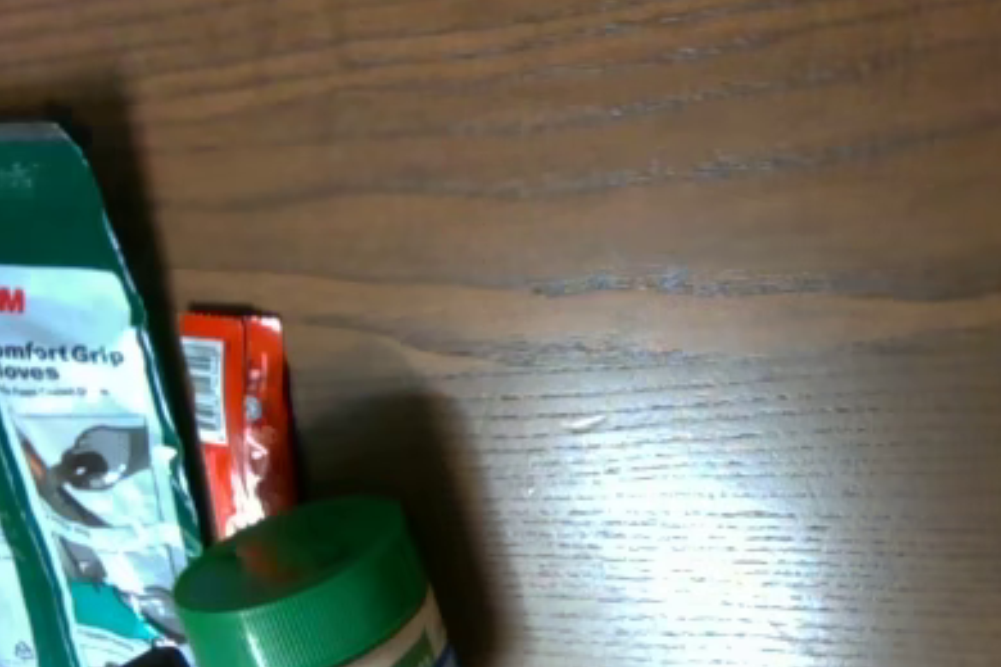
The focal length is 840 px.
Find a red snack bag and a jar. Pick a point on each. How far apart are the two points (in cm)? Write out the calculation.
Red snack bag: pixel (232, 342), depth ≈ 25.2 cm
Jar: pixel (306, 599), depth ≈ 21.1 cm
Difference across the image ≈ 7.8 cm
Depth difference = 25.2 − 21.1 = 4.1 cm
Straight-line distance = √(difference across the image² + depth difference²) = √(7.8² + 4.1²) = 8.8 cm
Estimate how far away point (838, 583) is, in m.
0.23
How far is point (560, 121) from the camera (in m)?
0.21
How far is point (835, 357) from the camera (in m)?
0.21
